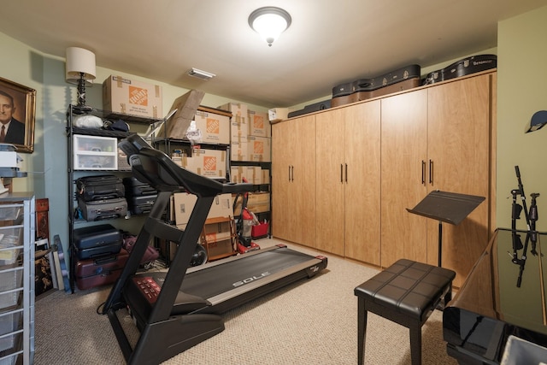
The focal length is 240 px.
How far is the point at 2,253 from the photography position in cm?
128

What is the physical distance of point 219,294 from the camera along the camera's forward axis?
6.57ft

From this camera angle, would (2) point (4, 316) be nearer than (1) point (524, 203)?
Yes

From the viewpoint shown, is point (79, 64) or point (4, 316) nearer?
point (4, 316)

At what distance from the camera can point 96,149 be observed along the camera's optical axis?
260 cm

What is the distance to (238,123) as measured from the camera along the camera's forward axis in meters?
3.91

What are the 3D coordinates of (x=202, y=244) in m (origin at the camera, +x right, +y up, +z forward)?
(-0.92, -0.82, 3.16)

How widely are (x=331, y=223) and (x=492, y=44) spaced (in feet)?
8.60

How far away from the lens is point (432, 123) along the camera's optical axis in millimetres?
2529

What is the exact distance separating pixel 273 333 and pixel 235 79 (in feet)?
9.87

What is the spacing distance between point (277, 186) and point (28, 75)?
333 centimetres

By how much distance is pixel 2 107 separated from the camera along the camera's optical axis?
7.20 feet

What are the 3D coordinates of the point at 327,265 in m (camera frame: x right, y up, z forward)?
(0.70, -1.08, 3.13)

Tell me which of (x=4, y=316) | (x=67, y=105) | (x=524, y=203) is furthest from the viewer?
(x=67, y=105)

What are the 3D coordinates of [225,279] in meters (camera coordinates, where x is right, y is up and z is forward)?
(-0.46, -0.93, 2.31)

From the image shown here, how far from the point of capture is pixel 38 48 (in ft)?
8.00

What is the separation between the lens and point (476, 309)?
0.69 meters

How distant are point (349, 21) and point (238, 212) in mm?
2877

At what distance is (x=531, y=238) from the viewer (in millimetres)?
1632

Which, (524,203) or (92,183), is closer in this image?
(524,203)

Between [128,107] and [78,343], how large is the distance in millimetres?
2273

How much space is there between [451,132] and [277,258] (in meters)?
2.30

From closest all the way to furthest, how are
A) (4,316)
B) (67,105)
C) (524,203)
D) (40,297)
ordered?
(4,316)
(524,203)
(40,297)
(67,105)
